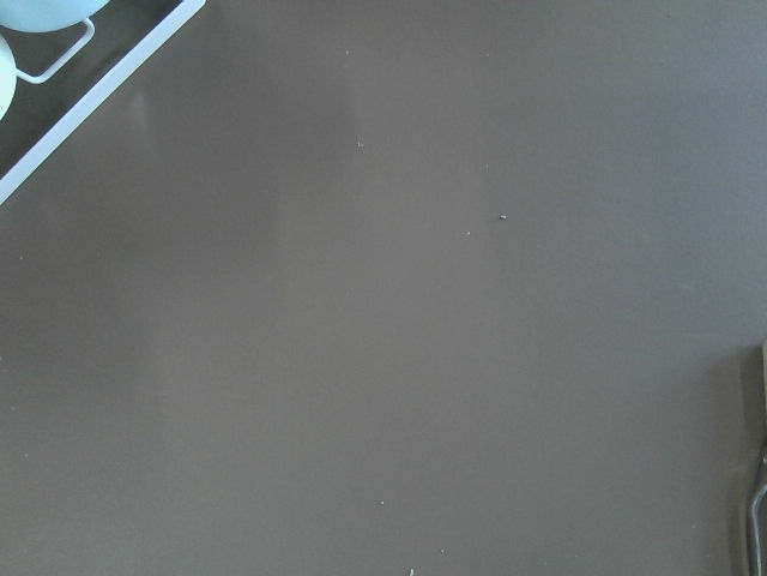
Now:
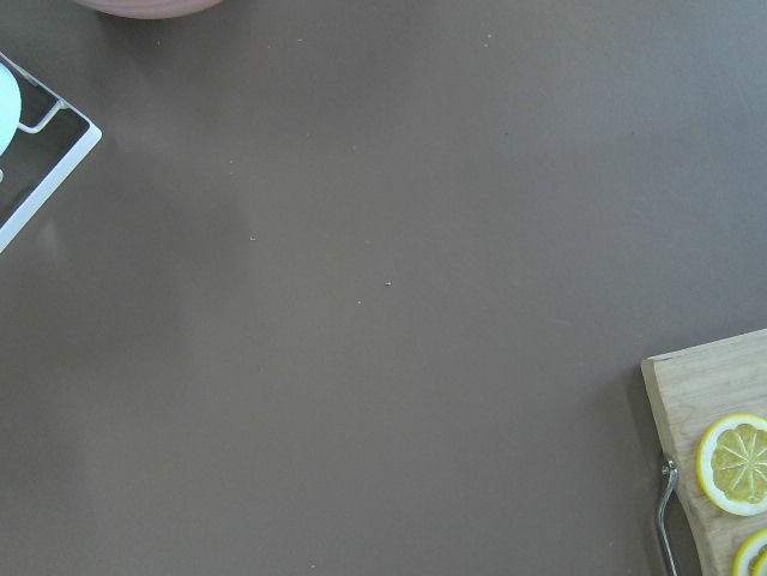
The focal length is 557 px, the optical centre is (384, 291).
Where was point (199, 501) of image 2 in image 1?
[272, 417]
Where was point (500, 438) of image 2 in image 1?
[597, 400]
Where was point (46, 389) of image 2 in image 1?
[121, 277]
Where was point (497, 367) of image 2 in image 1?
[607, 325]
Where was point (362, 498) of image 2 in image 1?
[442, 440]
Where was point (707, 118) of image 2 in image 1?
out of view
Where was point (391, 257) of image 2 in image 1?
[510, 187]
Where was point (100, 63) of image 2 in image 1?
out of view
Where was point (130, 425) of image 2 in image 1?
[207, 328]
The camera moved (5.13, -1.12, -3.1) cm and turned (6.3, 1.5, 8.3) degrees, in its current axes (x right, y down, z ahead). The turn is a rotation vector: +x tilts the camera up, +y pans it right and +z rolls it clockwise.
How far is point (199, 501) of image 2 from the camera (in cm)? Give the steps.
Match in image 1: (272, 417)
Lens distortion: small
Without the rotation = (272, 417) rotated by (-6.3, -1.5, -8.3) degrees = (277, 501)
Shift in x = 277 - 199 = 78 px
Pixels from centre = 277 - 384 = -107 px
Depth = (focal length * move right - pixels from centre * move ahead) / shift = (557 * 5.13 - (-107) * (-3.1)) / 78 = (2857.41 - 331.7) / 78 = 2525.71 / 78 = 32.4 cm
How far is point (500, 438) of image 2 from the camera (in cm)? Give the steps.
Match in image 1: (597, 400)
Lens distortion: small
Without the rotation = (597, 400) rotated by (-6.3, -1.5, -8.3) degrees = (604, 432)
Shift in x = 604 - 500 = 104 px
Pixels from centre = 604 - 384 = 220 px
Depth = (focal length * move right - pixels from centre * move ahead) / shift = (557 * 5.13 - 220 * (-3.1)) / 104 = (2857.41 - (-682)) / 104 = 3539.41 / 104 = 34.0 cm
